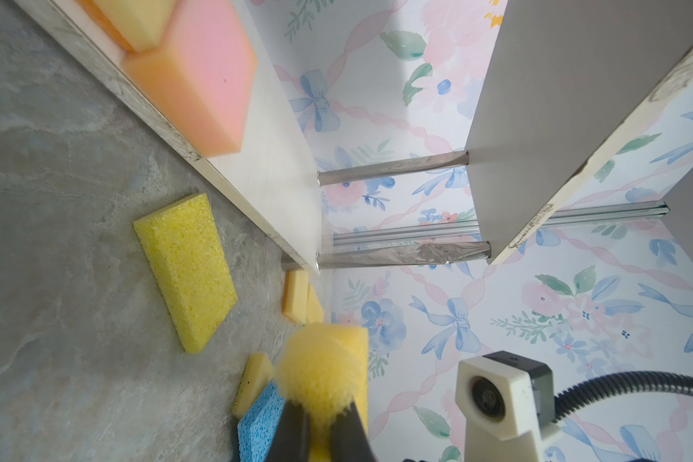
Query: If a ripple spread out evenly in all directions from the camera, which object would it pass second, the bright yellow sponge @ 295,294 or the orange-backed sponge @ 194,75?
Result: The bright yellow sponge
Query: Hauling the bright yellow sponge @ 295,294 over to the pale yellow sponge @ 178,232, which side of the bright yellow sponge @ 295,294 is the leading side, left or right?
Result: Left
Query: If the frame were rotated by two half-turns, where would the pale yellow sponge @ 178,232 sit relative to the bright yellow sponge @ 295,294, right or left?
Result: Left
